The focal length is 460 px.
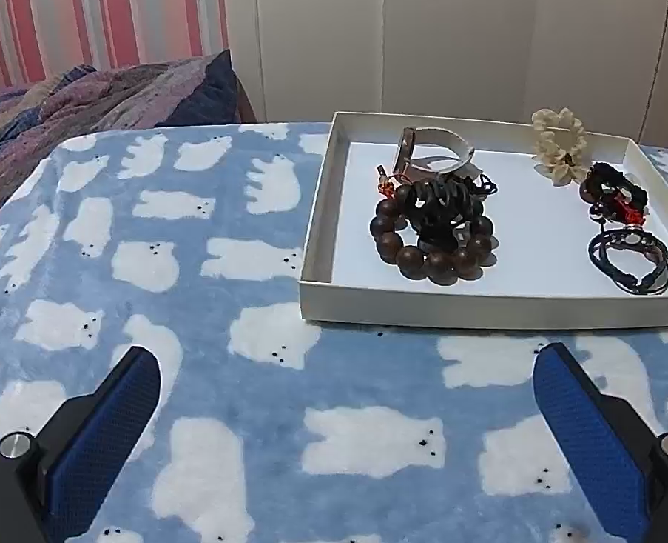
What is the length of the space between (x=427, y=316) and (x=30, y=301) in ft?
0.954

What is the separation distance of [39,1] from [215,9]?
0.858 metres

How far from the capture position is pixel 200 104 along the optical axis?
103.3cm

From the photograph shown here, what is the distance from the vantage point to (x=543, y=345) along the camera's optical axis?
273 millimetres

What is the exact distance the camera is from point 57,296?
301 mm

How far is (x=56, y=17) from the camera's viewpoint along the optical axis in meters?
1.482

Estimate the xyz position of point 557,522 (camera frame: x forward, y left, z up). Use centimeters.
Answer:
(18.8, -11.2, -13.2)

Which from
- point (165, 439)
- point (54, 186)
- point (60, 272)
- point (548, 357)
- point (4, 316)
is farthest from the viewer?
point (54, 186)

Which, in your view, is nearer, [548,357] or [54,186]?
[548,357]

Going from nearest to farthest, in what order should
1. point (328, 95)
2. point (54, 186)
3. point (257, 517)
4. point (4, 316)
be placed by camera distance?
point (257, 517) < point (4, 316) < point (54, 186) < point (328, 95)

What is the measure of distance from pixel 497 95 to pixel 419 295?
1046mm

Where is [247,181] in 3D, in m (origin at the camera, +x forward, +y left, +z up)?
(0.406, 0.079, 0.081)

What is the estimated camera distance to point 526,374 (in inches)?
10.14

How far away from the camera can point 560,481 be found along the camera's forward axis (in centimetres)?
20.5

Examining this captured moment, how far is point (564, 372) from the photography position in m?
0.097

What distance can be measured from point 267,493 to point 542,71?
1.205 m

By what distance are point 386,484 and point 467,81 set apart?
1109mm

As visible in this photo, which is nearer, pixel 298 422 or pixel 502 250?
pixel 298 422

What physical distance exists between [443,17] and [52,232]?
3.290 feet

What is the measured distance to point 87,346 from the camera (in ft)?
0.887

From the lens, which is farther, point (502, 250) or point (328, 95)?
point (328, 95)

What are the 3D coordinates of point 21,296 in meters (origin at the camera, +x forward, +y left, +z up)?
(0.298, 0.245, -0.026)

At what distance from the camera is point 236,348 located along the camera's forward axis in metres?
0.277
